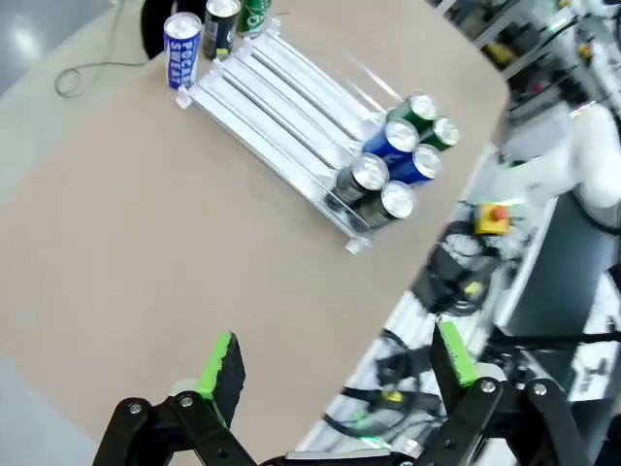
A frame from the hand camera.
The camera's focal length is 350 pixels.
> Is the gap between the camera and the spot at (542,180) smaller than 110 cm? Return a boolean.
True
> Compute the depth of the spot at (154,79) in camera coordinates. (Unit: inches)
19.7 in
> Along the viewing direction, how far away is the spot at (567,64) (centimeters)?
156.0 cm
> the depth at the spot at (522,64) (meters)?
1.776 m
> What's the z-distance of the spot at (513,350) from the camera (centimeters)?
77.3 cm
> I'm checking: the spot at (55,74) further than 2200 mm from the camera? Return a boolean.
False
